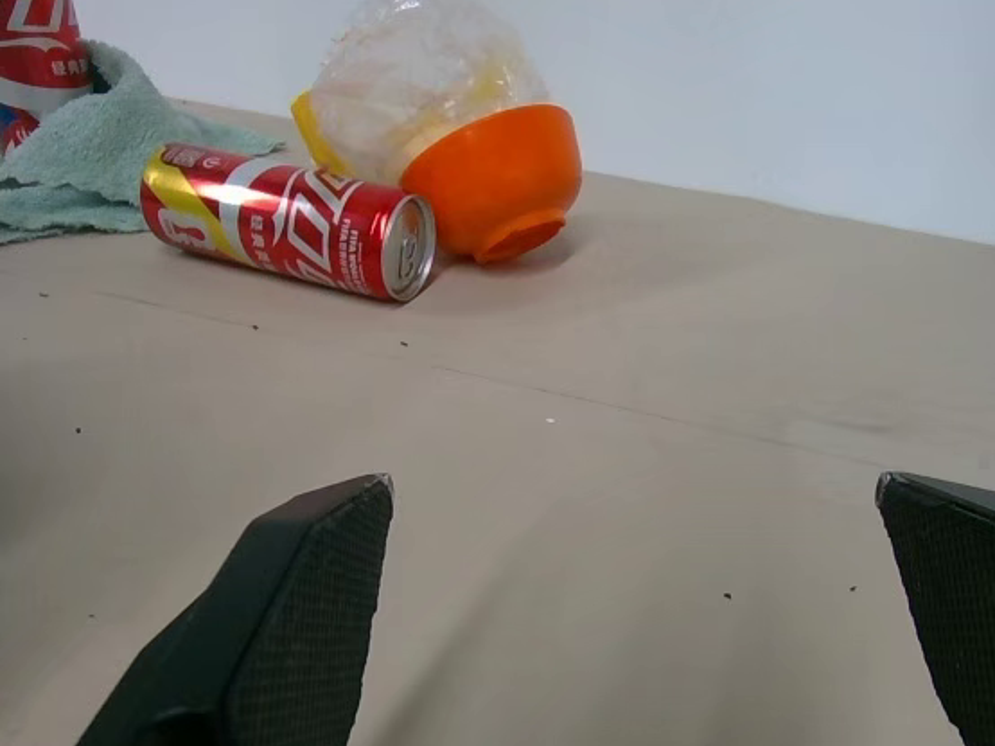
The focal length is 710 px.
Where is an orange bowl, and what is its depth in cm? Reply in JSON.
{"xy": [494, 180], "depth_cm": 37.3}
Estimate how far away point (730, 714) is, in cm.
16.4
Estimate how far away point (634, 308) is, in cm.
36.1
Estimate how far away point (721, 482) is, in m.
0.25
